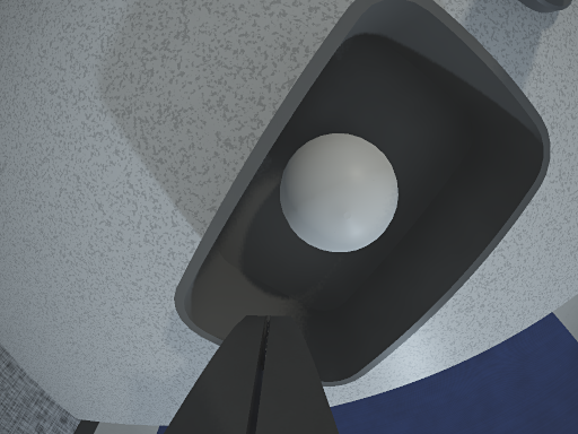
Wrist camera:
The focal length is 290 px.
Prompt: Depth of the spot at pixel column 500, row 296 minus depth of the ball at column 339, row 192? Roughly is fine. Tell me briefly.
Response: Approximately 10 cm.

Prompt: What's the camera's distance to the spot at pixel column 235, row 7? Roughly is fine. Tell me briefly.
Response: About 15 cm.

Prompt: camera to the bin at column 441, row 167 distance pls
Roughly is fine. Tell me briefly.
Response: Depth: 19 cm.

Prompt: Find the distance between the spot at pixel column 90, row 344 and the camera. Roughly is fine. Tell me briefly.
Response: I'd estimate 29 cm.

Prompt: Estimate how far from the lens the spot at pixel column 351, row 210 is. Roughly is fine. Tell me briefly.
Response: The depth is 13 cm.

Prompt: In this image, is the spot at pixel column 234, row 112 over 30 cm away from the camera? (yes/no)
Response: No.

